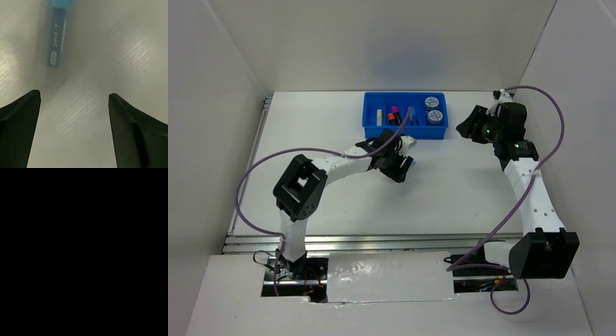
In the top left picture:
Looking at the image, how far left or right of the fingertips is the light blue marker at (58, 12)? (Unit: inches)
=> Probably 0.6 in to the left.
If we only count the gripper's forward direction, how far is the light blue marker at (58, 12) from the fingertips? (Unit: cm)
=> About 6.6 cm along the axis.
